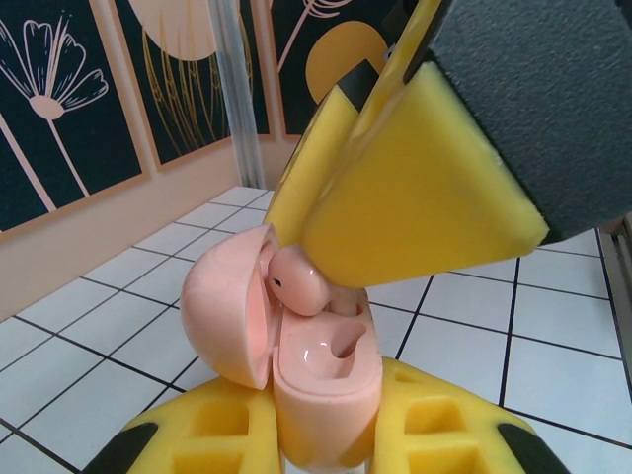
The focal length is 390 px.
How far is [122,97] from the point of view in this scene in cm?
62.8

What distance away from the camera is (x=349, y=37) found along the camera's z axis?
27.71 inches

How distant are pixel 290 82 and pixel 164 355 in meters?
0.587

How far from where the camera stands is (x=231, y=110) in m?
0.853

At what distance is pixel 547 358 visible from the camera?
0.381 metres

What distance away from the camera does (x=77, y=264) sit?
59.9 cm

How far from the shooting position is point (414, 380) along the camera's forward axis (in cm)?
7.7

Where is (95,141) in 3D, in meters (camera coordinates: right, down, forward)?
(-0.338, -0.151, 0.599)

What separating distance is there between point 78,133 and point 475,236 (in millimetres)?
654

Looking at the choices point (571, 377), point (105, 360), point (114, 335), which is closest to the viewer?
point (571, 377)

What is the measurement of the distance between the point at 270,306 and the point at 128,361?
0.422 meters

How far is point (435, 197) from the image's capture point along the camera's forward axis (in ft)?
0.202

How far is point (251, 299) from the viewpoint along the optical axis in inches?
2.76

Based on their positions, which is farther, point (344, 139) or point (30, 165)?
point (30, 165)

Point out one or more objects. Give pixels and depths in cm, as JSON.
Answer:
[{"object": "lid", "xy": [222, 306], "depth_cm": 6.4}, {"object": "charging case", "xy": [327, 380], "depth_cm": 6.6}]

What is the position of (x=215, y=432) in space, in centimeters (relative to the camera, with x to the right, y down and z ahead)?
(-1.8, 3.5, 7.0)

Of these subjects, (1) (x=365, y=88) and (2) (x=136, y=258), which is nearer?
(1) (x=365, y=88)

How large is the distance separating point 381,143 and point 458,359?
1.256 ft
